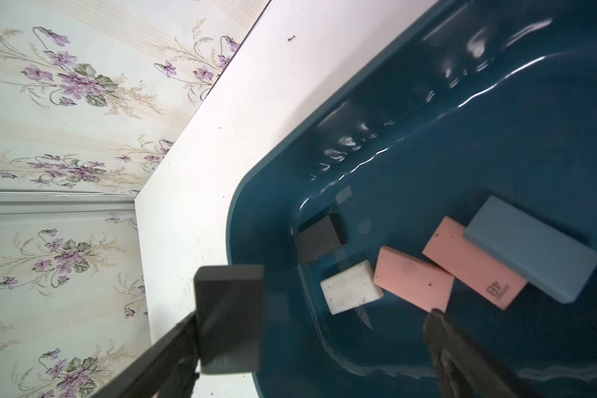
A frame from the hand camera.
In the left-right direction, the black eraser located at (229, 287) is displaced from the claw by 30 mm to the left.
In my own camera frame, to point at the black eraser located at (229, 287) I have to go up.
